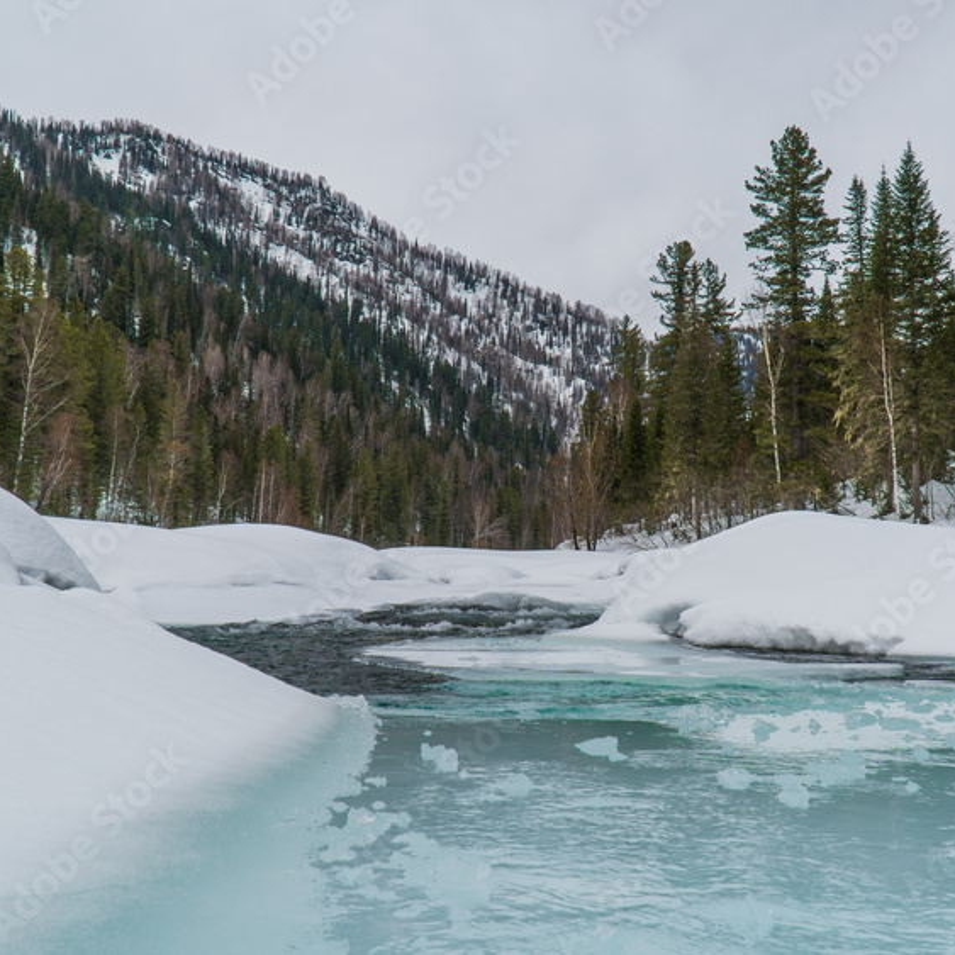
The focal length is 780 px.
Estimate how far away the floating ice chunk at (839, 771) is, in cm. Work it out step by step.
Endpoints: (807, 774), (865, 759)
Actual size ≈ 35.4 cm
Size in the image = sqrt((865 - 807)^2 + (774 - 759)^2) = 60 px
Depth = focal length * actual size / size in the image = 780 * 35.4 / 60 = 460.2 cm
